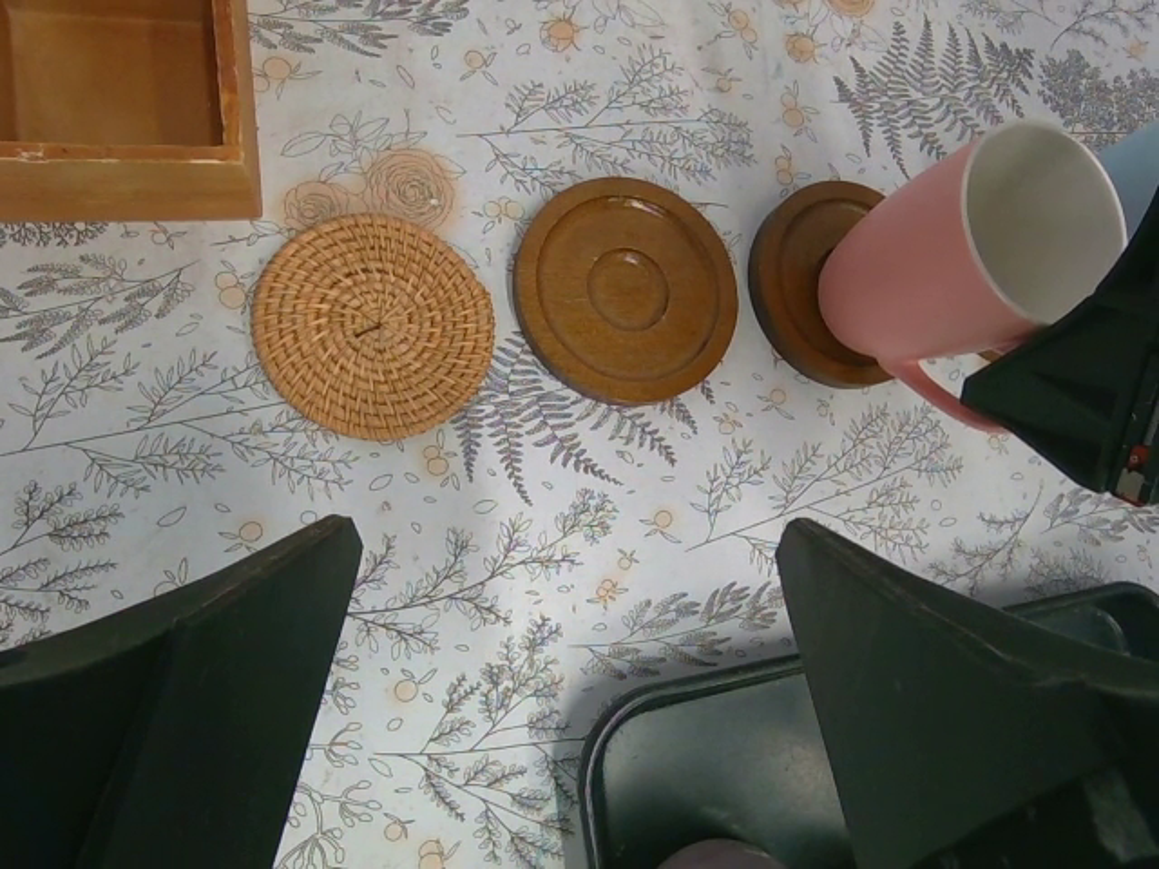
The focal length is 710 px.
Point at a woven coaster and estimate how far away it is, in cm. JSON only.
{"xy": [372, 315], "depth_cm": 29.9}
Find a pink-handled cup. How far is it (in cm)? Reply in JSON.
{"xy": [971, 257], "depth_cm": 24.9}
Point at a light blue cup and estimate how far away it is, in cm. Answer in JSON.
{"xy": [1129, 162], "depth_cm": 30.8}
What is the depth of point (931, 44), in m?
0.416
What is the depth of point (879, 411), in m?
0.370
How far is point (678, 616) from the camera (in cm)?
32.4
